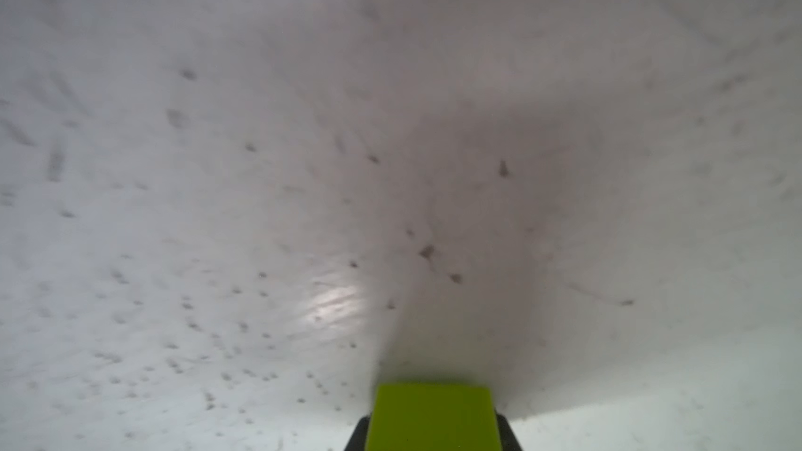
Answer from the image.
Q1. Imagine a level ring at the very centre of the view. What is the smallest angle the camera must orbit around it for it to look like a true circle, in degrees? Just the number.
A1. 22

